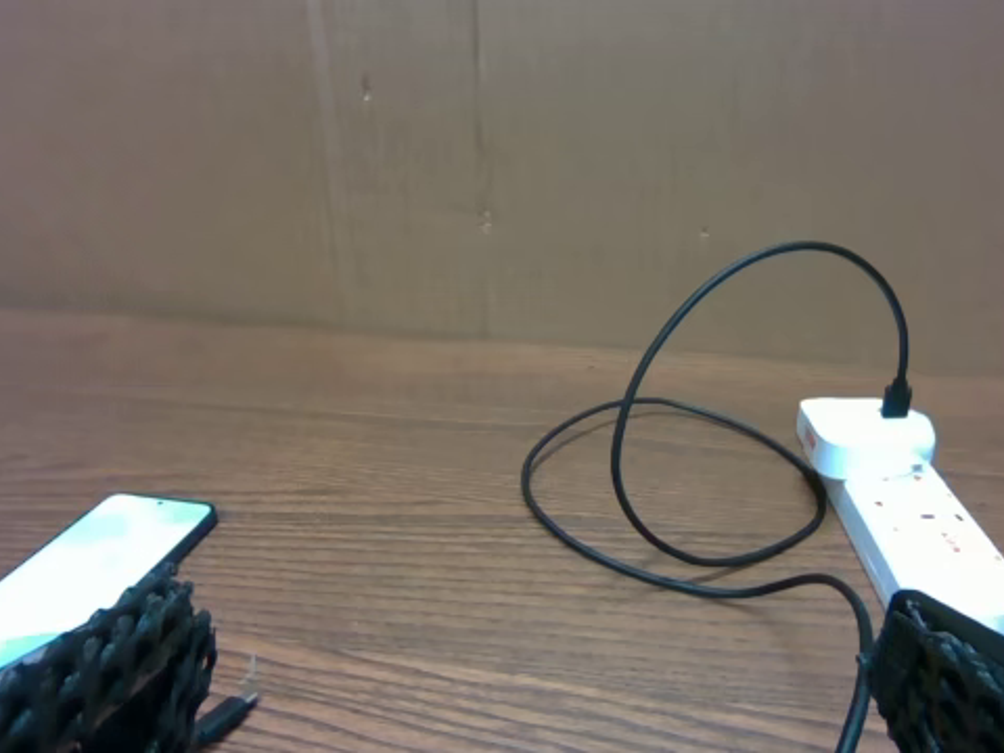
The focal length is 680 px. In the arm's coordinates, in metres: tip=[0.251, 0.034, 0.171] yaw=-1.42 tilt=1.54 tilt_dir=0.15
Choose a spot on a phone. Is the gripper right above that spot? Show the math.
Phone: pixel (137, 532)
Spot straight below the gripper: below the picture
Error right in the picture ≈ -0.236 m
Error up in the picture ≈ 0.230 m
Picture right, in the arm's axes = (cos(yaw), sin(yaw)) = (cos(-1.42), sin(-1.42)) = (0.150, -0.989)
Picture up, in the arm's axes = (-sin(yaw), cos(yaw)) = (0.989, 0.150)
Move = error right × picture right + error up × picture up = -0.236 × (0.150, -0.989) + 0.230 × (0.989, 0.150) = (0.192, 0.268) m
Target = tip + move = (0.251, 0.034) + (0.192, 0.268) = (0.443, 0.302) m
Length of the move = √(0.192² + 0.268²) = 0.330 m
Lined up (within 0.02 m)? 0.330 ≥ 0.02, so no
